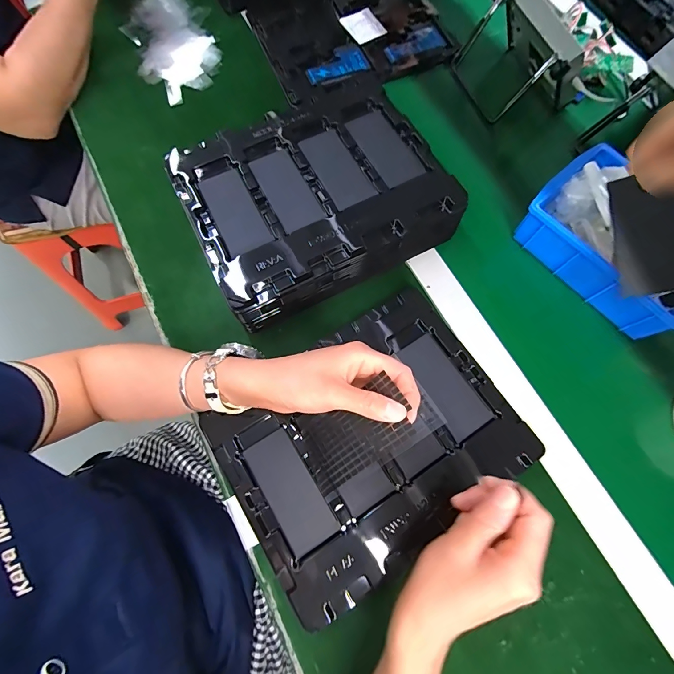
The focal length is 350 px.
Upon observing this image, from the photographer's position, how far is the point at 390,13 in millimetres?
578

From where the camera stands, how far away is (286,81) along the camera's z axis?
0.514 m

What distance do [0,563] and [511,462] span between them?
38.5 centimetres

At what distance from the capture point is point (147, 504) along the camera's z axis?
14.13 inches

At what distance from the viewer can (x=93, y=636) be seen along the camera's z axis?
0.211 metres

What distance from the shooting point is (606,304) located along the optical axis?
399mm

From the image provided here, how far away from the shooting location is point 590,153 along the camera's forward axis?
407mm

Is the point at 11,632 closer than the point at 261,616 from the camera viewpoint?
Yes

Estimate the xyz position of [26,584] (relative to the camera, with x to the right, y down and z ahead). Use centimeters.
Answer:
(-17.8, 14.2, 20.3)

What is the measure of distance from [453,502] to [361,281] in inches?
9.87

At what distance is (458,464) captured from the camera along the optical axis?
1.122 feet

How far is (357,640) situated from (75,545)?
9.68 inches

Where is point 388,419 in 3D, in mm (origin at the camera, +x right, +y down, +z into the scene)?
(39, 63, 271)

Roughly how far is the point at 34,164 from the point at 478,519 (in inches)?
32.79

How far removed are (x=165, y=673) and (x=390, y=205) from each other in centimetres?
43.8

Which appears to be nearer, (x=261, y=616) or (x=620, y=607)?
(x=620, y=607)

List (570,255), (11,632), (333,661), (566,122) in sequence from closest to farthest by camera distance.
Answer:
(11,632) < (333,661) < (570,255) < (566,122)

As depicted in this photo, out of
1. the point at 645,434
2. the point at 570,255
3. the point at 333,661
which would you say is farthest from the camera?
the point at 645,434

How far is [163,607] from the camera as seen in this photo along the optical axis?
0.275 metres

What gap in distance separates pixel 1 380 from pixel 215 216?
254 mm

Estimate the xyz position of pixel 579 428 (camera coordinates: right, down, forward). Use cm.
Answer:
(34.7, 13.1, 50.7)

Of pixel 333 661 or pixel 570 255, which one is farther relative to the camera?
pixel 570 255

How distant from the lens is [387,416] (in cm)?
27.1
